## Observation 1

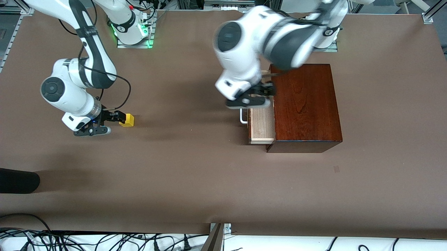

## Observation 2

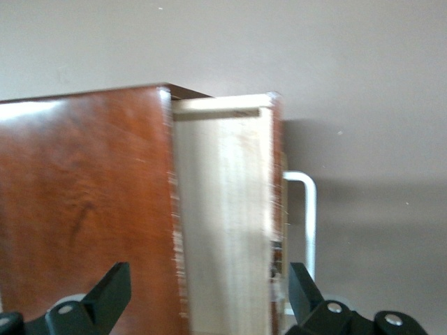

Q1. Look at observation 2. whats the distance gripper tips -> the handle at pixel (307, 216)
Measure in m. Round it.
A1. 0.30 metres.

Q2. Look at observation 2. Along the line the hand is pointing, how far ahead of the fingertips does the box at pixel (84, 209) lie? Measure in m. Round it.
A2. 0.12 metres.

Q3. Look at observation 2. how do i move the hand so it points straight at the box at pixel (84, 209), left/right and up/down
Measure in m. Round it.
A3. 0.14 metres to the left; 0.01 metres up.

